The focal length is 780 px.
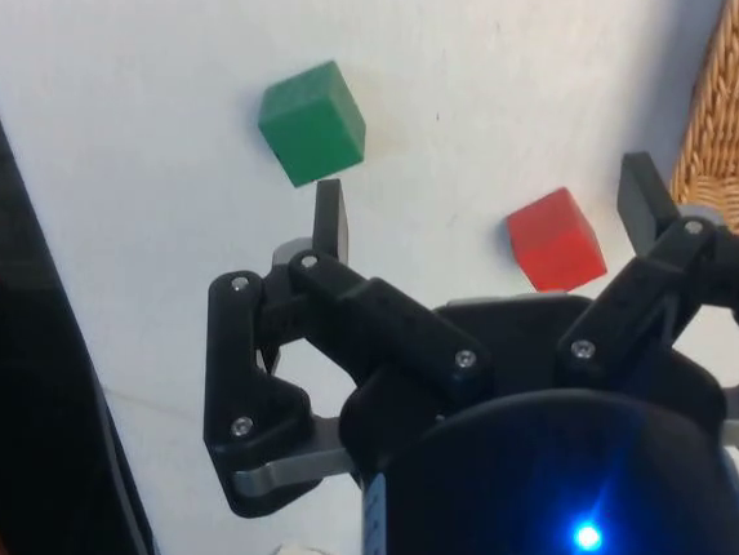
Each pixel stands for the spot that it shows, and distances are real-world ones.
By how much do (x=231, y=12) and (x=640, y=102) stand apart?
26.8cm

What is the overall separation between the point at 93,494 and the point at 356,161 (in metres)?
1.762

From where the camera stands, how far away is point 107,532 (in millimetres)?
2064

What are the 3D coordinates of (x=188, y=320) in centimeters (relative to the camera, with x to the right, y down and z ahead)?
(-14.9, 3.6, 65.2)

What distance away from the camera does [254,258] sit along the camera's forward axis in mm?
609

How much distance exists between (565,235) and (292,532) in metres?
0.487

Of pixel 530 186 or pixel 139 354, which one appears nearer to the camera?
pixel 530 186

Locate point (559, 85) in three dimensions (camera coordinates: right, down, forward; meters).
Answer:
(0.123, -0.124, 0.512)

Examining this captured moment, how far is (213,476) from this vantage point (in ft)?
2.574

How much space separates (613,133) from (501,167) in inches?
3.05

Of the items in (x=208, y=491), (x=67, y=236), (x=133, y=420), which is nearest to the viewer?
(x=67, y=236)

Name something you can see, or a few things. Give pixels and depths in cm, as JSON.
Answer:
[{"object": "red cube", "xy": [556, 239], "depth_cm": 52.8}]

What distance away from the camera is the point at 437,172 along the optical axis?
0.555m

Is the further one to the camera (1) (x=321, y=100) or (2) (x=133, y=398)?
(2) (x=133, y=398)

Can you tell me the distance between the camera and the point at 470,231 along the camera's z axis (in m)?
0.586

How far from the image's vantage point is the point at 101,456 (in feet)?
6.406

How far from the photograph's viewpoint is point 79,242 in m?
0.607

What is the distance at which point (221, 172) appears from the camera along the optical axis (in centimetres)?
56.1
